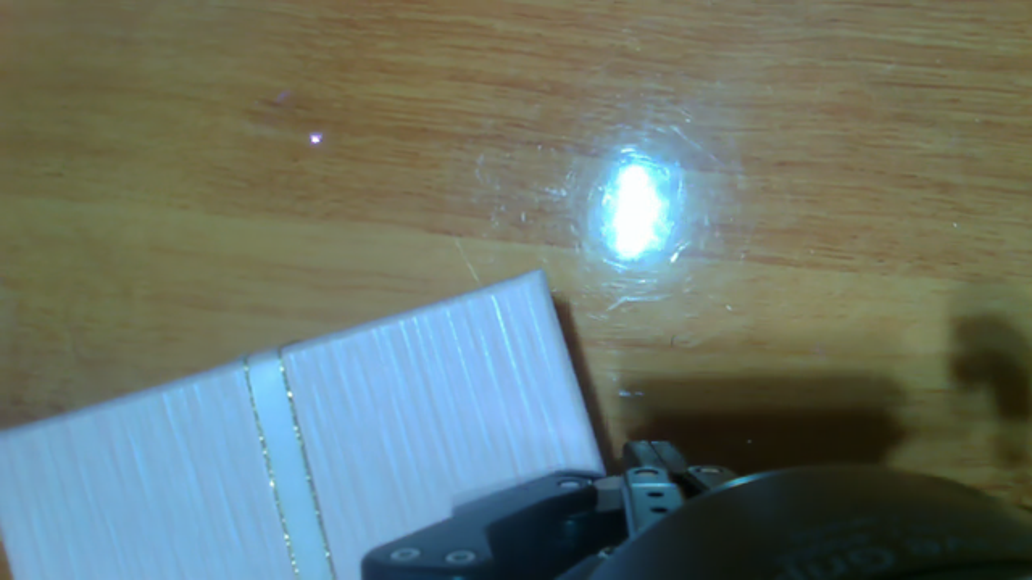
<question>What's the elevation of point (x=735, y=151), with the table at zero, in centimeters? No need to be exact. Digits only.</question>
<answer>0</answer>
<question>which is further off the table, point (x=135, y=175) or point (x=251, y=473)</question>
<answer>point (x=251, y=473)</answer>
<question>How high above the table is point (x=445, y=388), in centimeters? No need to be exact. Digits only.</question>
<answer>8</answer>
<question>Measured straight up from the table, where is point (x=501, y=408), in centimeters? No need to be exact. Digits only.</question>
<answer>8</answer>
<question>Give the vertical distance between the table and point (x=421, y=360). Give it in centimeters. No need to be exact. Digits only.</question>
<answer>8</answer>
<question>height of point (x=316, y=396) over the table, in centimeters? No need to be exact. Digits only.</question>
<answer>8</answer>
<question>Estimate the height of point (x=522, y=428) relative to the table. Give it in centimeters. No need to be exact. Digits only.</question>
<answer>8</answer>
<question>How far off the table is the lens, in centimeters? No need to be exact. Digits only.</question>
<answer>26</answer>
